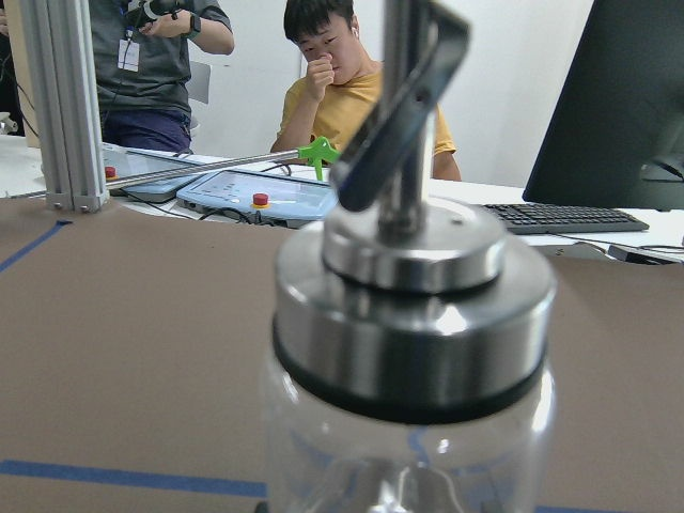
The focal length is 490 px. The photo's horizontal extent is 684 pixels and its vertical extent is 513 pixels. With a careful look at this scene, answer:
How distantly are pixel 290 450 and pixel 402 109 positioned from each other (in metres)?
0.18

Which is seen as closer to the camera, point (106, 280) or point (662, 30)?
point (106, 280)

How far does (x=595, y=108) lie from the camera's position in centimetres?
68.7

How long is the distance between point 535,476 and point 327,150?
0.90 metres

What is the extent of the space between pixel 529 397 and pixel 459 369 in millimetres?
99

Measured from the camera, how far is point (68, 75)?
548 mm

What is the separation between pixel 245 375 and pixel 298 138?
1178mm

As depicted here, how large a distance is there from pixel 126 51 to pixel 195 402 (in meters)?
1.45

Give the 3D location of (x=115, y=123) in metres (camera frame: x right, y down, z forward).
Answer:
(-0.689, -0.399, 1.497)

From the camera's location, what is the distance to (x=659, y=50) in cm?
65.9

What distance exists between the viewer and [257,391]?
366 mm

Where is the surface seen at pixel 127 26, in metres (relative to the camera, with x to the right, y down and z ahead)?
(-0.646, -0.686, 1.479)

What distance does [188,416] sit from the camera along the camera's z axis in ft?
1.11

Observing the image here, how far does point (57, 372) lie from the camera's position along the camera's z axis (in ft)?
1.19

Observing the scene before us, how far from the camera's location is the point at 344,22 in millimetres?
1403

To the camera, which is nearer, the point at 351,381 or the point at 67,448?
the point at 351,381

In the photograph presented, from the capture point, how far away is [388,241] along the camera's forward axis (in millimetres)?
253

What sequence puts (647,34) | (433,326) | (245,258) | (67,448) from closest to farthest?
(433,326), (67,448), (245,258), (647,34)

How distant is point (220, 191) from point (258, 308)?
559 millimetres

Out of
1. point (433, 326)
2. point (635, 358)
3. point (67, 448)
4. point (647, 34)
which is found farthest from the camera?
point (647, 34)

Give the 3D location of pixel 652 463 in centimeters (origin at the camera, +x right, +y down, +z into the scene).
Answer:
(21.5, 14.5, 34.3)

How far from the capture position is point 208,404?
1.147 ft

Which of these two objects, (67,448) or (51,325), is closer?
(67,448)
